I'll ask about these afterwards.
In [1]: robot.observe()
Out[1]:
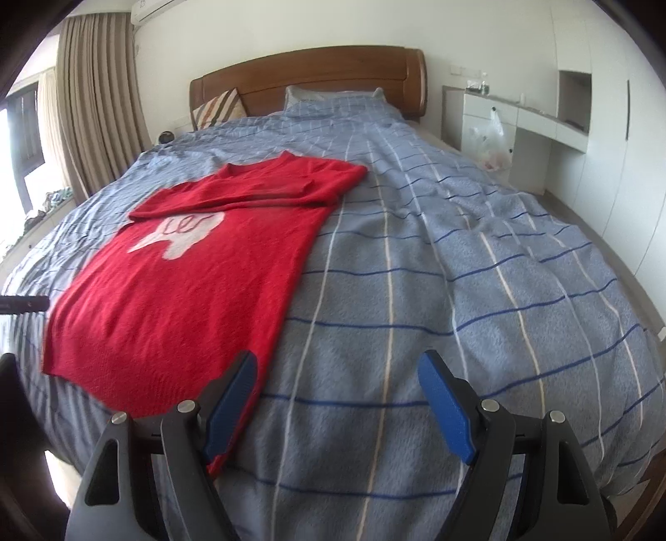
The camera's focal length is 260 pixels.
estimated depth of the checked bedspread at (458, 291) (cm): 17.9
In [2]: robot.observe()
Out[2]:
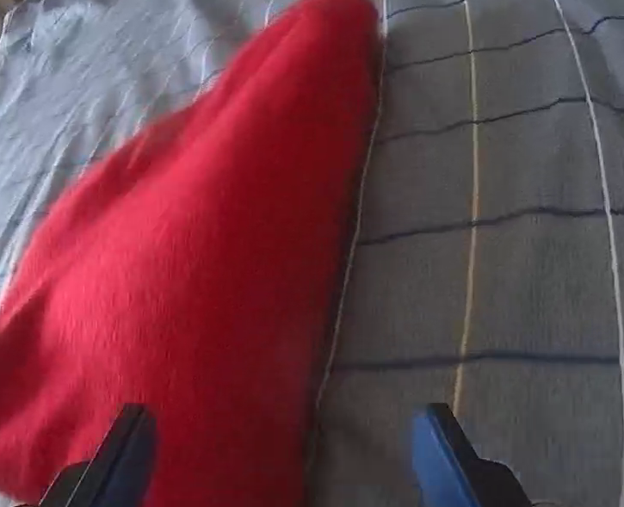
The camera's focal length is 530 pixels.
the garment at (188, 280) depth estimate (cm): 16.6
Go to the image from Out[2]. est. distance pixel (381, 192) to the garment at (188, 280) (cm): 8.2
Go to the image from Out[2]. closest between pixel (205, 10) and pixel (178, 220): pixel (178, 220)
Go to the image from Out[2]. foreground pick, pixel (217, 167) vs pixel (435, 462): pixel (435, 462)
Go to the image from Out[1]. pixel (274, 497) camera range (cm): 10.2
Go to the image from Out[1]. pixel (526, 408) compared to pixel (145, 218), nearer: pixel (526, 408)
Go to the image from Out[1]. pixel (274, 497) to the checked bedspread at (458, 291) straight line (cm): 18.5
